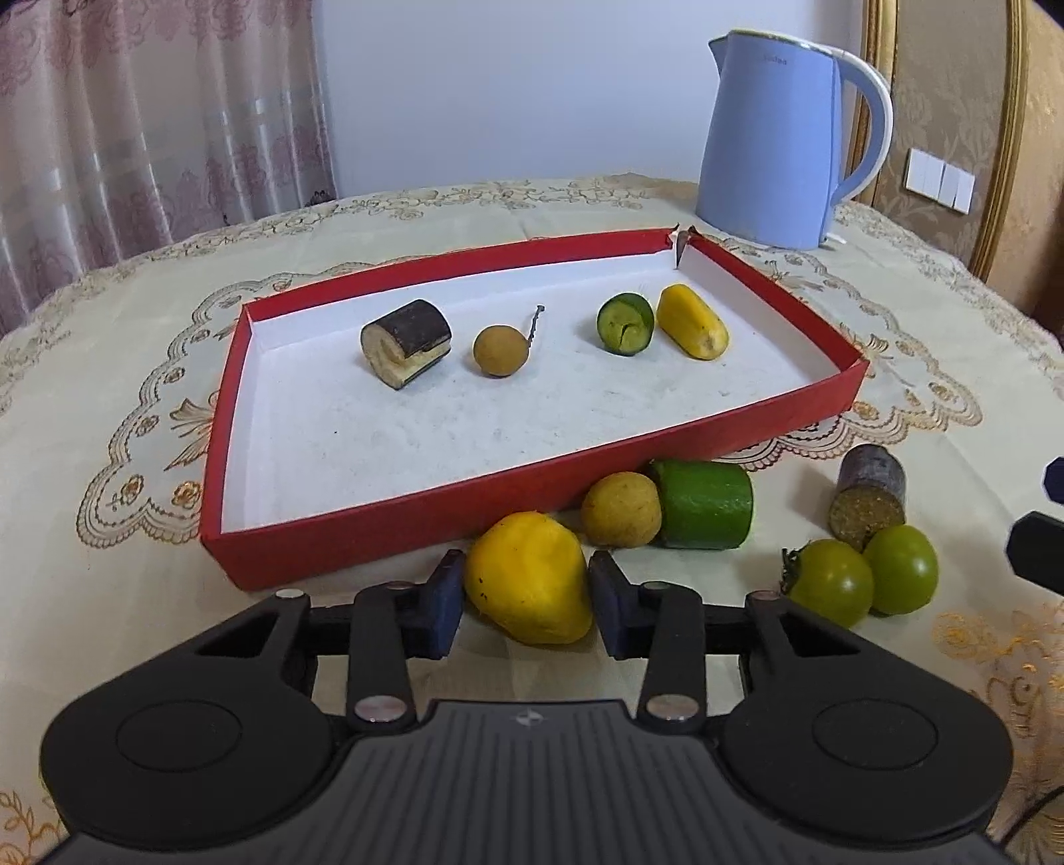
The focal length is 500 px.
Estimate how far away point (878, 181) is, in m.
0.703
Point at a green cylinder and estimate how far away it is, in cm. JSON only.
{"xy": [705, 506], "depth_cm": 16.7}
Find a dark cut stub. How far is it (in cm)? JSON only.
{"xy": [868, 503], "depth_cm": 16.6}
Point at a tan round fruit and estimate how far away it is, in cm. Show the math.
Pixel: (622, 510)
Edges: (580, 510), (661, 510)
Span in the image = 661 - 580 = 81 px
True span ≈ 2.9 cm
Distance from the camera = focal length · true span / span in the image = 500 · 2.9 / 81 = 17.9 cm
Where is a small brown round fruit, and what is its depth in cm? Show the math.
Pixel: (501, 351)
Edges: (505, 325), (523, 365)
Span in the image = √((523 - 505)² + (365 - 325)²) = 44 px
True span ≈ 2.2 cm
Distance from the camera = focal length · true span / span in the image = 500 · 2.2 / 44 = 25.0 cm
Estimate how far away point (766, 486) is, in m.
0.207
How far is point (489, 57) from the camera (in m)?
0.911
